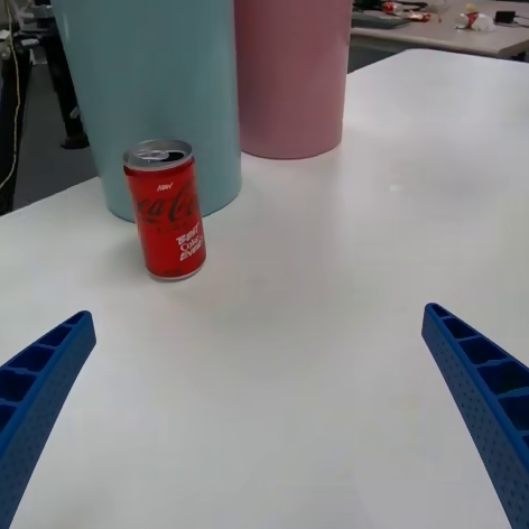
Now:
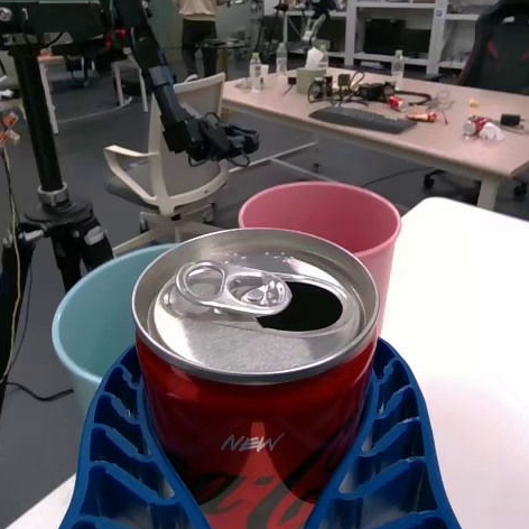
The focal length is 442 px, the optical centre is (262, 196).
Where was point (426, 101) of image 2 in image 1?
[422, 8]
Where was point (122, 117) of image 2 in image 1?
hidden
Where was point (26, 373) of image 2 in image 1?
hidden
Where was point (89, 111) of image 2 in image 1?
hidden
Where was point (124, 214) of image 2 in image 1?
hidden
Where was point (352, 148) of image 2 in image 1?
hidden
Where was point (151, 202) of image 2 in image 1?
hidden
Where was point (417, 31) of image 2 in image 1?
out of view
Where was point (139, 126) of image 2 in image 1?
hidden
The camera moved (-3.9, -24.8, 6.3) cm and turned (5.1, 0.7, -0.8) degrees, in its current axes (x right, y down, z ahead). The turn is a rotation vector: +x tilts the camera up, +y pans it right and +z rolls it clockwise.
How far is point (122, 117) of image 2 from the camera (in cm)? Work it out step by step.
Match in image 1: hidden, so can't triangulate
Estimated depth ≈ 505.5 cm
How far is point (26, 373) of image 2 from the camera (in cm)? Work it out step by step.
Match in image 1: hidden, so can't triangulate
Estimated depth ≈ 166.3 cm
